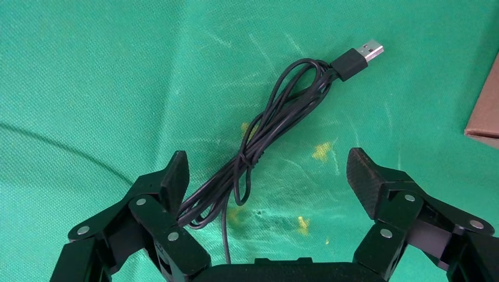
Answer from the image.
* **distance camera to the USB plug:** 16 cm.
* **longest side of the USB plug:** 3 cm.
